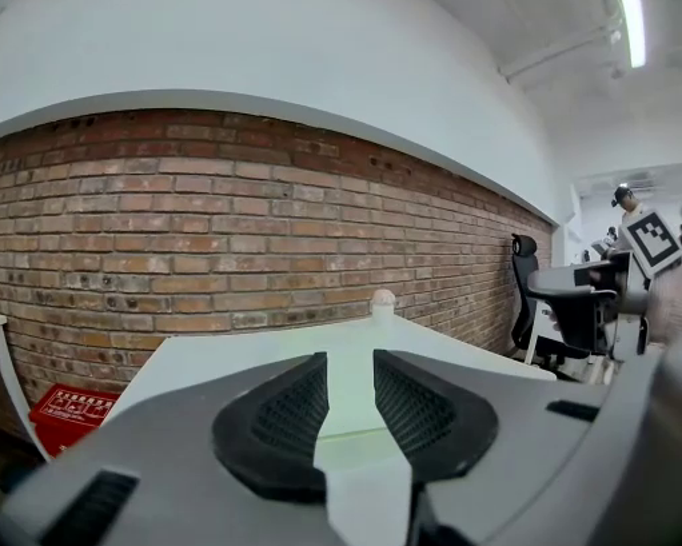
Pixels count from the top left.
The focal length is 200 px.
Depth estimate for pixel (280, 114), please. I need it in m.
0.486m
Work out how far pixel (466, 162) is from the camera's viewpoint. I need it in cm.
76.2cm
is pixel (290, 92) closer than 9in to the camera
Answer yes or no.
No
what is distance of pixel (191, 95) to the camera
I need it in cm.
34.5cm
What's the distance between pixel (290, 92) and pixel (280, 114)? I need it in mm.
75mm
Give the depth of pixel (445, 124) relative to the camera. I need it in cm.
68.7cm
